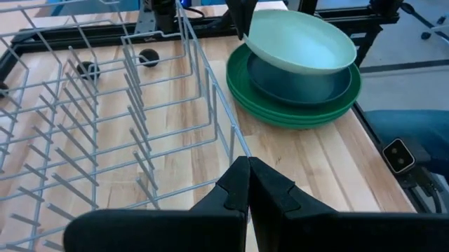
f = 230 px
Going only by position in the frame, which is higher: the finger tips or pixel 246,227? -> the finger tips
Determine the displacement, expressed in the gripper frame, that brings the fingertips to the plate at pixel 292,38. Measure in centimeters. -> 11.0cm to the right / 6.8cm up / 35.5cm forward
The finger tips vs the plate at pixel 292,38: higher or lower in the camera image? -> lower
